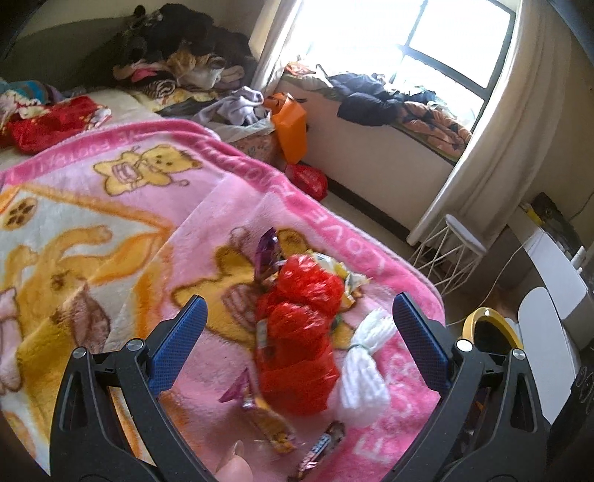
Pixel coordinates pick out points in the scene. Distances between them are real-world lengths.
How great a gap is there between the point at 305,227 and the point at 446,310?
1.228m

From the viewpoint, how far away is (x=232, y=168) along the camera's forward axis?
0.427 m

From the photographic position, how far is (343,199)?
64.73 inches

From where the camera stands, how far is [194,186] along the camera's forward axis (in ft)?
1.145

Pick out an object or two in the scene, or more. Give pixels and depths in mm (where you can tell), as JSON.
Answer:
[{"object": "orange bag", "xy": [291, 126], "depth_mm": 1295}, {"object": "white wire stool", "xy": [457, 245]}, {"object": "white yarn tassel", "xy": [366, 356], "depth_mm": 176}, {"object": "crumpled red plastic bag", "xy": [301, 326], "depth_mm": 168}, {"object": "pink blanket", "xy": [111, 208], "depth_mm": 245}]

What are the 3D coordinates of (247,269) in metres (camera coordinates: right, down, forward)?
(-0.059, 0.039, 0.265)

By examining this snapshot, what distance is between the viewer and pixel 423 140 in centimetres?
116.1

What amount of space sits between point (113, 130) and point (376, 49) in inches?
87.87

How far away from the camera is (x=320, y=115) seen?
1.449 m

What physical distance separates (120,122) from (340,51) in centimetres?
204.7

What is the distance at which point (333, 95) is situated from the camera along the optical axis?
1.342 meters

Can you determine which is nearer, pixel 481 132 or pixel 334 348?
pixel 334 348

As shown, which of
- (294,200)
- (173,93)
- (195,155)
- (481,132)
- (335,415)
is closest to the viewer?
(335,415)

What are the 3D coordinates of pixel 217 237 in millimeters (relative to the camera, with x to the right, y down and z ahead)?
(-99, 1, 273)

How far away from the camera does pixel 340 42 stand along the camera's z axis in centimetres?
161.2

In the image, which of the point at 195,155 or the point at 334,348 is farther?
the point at 195,155

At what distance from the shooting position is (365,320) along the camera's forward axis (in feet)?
0.725

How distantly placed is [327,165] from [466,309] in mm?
1411
